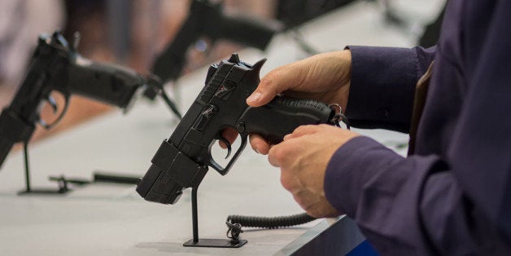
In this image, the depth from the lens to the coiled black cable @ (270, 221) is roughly one hundred thirty-eight centimetres.
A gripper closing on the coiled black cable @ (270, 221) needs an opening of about one centimetre.
